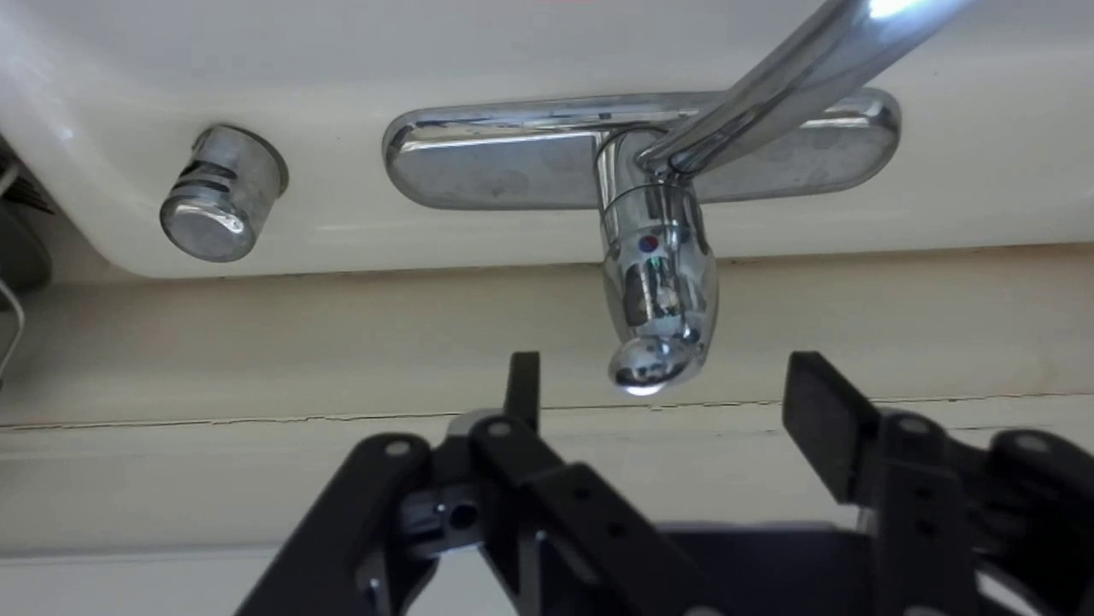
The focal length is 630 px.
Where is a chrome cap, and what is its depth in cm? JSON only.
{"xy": [224, 192], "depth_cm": 28.3}
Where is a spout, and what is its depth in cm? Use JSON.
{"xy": [795, 85], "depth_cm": 18.7}
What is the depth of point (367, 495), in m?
0.10
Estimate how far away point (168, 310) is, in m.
0.37
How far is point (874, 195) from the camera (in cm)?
33.7
